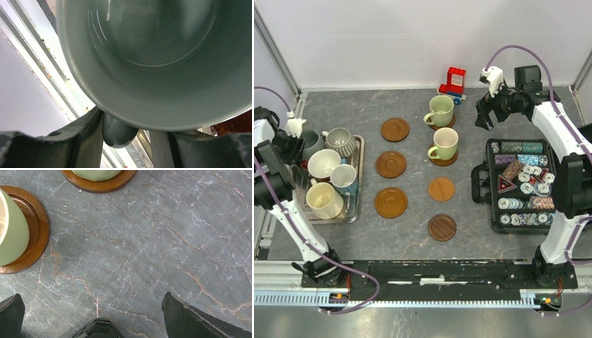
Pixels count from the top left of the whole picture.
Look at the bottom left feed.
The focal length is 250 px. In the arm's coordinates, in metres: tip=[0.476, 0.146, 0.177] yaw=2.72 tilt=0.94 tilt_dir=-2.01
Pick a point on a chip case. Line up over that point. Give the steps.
Chip case: at (104, 329)
Spot straight below the gripper: (90, 292)
Offset right in the picture ≈ 0.014 m
Offset up in the picture ≈ -0.038 m
Picture right, in the arm's axes = (cos(yaw), sin(yaw)) = (cos(2.72), sin(2.72)) = (-0.912, 0.409)
Picture up, in the arm's axes = (-sin(yaw), cos(yaw)) = (-0.409, -0.912)
Move = offset right * picture right + offset up * picture up = 0.014 * (-0.912, 0.409) + (-0.038) * (-0.409, -0.912) = (0.003, 0.040) m
Target = tip + move = (0.476, 0.146) + (0.003, 0.040) = (0.479, 0.186) m
Distance to move = sqrt(0.003^2 + 0.040^2) = 0.040 m
Lined up before moving (within 0.02 m)? 0.040 >= 0.02, so no
